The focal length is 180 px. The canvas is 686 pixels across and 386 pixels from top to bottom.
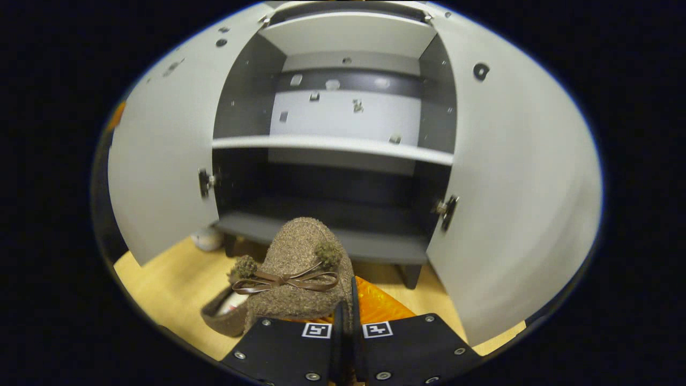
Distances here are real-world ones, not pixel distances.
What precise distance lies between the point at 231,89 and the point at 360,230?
0.489 meters

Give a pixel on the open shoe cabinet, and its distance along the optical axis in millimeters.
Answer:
(375, 244), 317 millimeters

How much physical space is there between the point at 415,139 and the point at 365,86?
24.0cm

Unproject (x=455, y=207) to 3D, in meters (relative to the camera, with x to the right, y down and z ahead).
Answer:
(0.174, 0.018, 0.224)

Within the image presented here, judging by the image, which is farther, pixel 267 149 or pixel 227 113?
pixel 267 149

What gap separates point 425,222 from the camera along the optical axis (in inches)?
13.87

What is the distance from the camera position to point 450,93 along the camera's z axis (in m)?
0.222

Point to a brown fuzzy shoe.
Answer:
(300,263)

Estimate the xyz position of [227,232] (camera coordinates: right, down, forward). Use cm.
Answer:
(-25.4, 8.9, 30.4)

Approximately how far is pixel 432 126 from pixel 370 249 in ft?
1.155

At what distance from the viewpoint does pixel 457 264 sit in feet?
0.619

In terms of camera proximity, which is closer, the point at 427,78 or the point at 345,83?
the point at 427,78

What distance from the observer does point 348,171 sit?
0.486 metres

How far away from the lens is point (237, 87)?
0.269 m

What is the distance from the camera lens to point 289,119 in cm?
47.7

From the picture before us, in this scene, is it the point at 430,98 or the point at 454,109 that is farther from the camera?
the point at 430,98

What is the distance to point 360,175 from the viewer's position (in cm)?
48.6

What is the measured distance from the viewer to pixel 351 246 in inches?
12.00

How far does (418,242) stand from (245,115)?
0.552m
